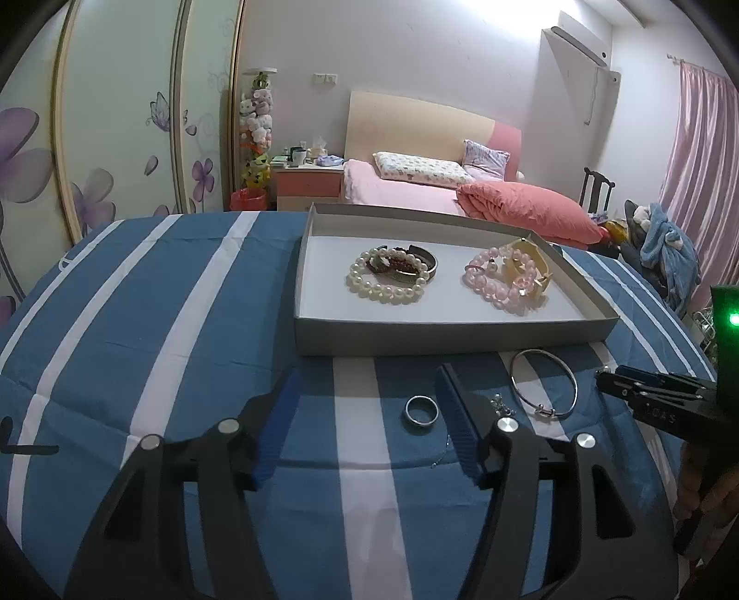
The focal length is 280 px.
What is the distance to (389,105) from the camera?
1.725 meters

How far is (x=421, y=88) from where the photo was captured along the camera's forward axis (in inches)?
66.72

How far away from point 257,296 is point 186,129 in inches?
58.45

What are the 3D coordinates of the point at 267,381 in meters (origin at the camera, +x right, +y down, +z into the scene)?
(-0.064, 0.051, 0.167)

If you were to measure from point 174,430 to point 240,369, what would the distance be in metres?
0.063

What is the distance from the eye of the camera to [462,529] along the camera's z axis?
4.15 inches

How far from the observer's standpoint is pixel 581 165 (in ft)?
6.988

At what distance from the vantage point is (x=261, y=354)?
183mm

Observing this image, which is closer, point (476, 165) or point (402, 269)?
point (402, 269)

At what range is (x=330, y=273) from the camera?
266mm

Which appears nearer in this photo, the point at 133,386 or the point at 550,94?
the point at 133,386

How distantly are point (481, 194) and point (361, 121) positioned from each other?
1.115 meters

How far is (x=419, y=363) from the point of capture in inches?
7.66

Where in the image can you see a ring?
(420, 409)

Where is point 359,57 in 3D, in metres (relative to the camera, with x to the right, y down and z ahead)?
(-0.070, -1.782, 1.500)

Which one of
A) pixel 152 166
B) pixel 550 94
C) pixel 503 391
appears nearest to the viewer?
pixel 503 391

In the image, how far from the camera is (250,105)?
1462 millimetres

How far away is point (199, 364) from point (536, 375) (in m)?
0.253
